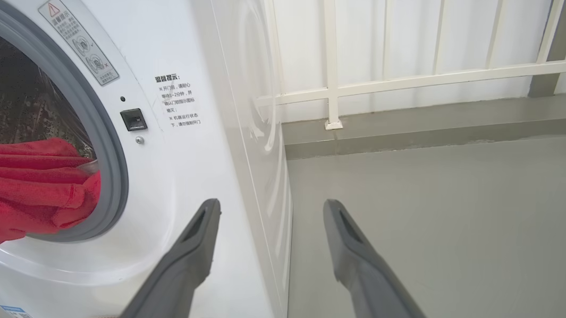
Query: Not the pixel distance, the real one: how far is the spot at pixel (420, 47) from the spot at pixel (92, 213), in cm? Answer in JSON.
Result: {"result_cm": 129.4}
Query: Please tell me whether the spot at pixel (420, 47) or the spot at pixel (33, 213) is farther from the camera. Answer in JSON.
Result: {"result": "spot at pixel (420, 47)"}
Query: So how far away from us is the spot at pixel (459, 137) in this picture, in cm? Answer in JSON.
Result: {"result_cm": 106.9}
